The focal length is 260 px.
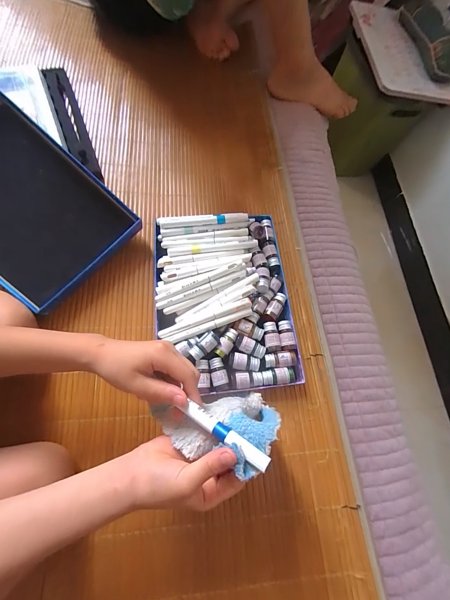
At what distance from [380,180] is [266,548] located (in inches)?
52.47

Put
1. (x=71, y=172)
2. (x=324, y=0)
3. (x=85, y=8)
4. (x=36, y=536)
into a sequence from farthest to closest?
(x=324, y=0) > (x=85, y=8) > (x=71, y=172) > (x=36, y=536)

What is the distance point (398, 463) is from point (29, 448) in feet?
1.458

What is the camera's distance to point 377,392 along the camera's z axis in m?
0.370

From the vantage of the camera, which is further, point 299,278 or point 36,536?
point 299,278

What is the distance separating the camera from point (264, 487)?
0.316 m

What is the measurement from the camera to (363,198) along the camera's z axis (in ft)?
3.729

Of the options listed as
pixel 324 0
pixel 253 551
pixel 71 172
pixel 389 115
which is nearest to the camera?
pixel 253 551

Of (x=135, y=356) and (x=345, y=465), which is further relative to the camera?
(x=345, y=465)

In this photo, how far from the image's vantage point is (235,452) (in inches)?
7.78

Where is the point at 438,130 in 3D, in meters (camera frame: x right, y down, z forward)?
(0.744, -0.592, 0.901)

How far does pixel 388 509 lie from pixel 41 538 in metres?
0.366

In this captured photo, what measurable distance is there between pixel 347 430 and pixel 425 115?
1.068 m

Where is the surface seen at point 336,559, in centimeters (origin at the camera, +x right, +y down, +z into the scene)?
(12.6, 29.4, 29.3)

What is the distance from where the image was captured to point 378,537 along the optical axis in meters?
0.303

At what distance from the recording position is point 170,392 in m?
0.227

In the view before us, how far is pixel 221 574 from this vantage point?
28.6cm

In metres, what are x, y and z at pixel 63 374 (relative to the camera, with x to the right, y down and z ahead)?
(-0.215, 0.100, 0.343)

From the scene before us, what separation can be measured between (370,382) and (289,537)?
22.0 centimetres

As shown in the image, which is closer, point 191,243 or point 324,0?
point 191,243

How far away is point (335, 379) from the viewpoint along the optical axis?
1.213ft

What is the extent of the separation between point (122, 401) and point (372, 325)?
15.50 inches

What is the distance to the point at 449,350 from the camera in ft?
3.057
